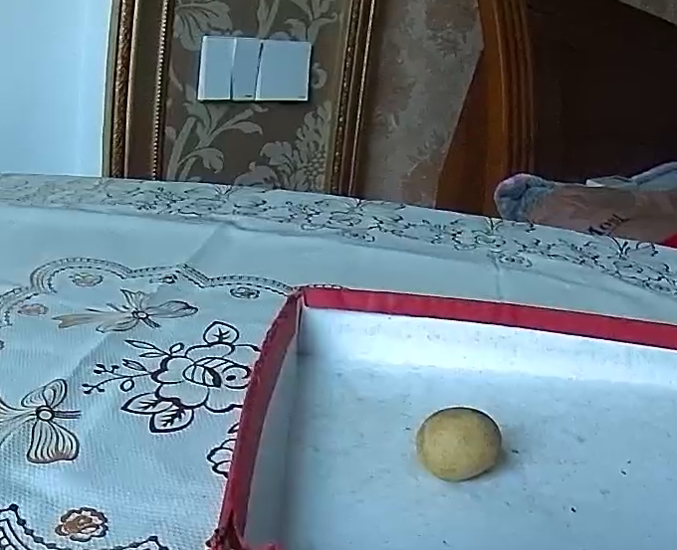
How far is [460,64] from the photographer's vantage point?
52.19 inches

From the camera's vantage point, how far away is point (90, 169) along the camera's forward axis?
0.946 meters

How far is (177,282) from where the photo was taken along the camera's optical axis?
44.8 cm

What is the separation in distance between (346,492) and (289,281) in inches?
8.79

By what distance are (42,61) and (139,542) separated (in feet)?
2.698

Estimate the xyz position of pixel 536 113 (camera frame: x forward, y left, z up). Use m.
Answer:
(1.291, -0.345, 0.298)

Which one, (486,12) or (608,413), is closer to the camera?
(608,413)

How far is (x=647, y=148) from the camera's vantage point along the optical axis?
1.538 meters

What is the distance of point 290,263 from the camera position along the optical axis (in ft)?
1.649

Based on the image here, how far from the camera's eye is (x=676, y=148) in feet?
5.334

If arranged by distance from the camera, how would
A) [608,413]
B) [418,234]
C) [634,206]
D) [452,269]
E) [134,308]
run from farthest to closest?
[634,206] > [418,234] > [452,269] > [134,308] > [608,413]

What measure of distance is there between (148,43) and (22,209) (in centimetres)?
41.0

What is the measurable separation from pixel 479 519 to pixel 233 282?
0.837 feet

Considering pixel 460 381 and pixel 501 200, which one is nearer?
pixel 460 381

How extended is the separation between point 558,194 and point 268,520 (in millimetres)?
1074

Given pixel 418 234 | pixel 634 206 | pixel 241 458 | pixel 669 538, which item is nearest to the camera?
pixel 241 458

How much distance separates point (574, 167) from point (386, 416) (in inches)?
46.38

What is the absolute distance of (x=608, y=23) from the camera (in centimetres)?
143.5

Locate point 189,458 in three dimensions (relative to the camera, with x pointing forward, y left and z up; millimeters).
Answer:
(271, 57, -67)

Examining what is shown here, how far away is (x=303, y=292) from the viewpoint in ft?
1.143

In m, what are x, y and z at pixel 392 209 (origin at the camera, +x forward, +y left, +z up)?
(0.674, -0.048, 0.060)

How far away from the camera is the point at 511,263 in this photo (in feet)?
1.813
